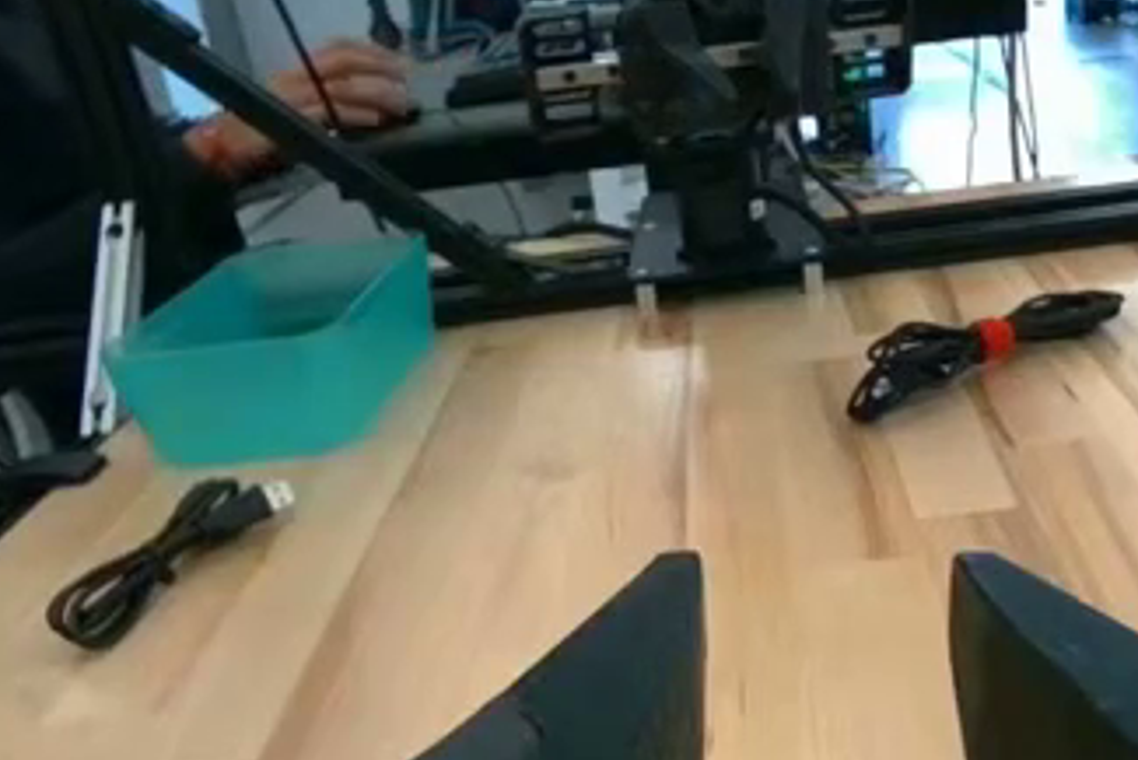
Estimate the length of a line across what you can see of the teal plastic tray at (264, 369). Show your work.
True size ≈ 18.1 cm
Opposite edges: (114, 373), (433, 333)
Size in pixels = √((433 - 114)² + (373 - 333)²) = 321 px
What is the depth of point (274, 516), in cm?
53.0
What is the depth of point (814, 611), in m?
0.408
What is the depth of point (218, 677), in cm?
41.7
